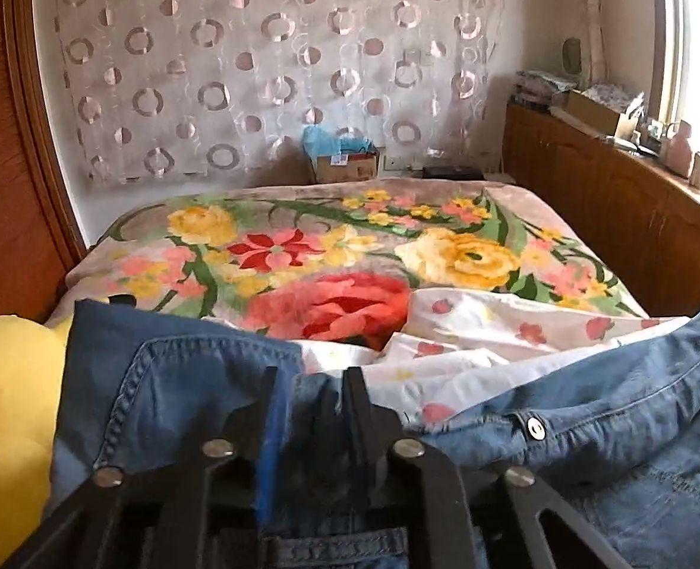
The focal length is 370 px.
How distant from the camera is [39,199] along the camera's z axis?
25.99 inches

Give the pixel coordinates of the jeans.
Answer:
[615, 424]

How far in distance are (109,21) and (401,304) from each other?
1.75 meters

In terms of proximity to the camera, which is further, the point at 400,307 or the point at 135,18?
the point at 135,18

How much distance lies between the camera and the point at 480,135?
6.100 feet

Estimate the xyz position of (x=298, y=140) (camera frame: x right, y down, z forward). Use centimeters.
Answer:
(-24.8, -71.8, 171.1)

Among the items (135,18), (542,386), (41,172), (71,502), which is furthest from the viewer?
(135,18)

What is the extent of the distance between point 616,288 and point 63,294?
147.4cm

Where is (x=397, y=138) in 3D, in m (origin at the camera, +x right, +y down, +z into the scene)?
(0.258, -0.760, 1.794)

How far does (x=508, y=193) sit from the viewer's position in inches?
49.41

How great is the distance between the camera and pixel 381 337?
0.66m

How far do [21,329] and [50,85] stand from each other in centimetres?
165.4

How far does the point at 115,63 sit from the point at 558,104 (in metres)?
2.17

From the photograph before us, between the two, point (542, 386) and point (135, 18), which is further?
point (135, 18)

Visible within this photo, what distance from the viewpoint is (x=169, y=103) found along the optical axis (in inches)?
55.67

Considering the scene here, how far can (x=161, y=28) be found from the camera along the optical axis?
118.2 centimetres

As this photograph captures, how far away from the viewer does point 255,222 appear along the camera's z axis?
1.01 meters

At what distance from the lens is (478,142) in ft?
6.17
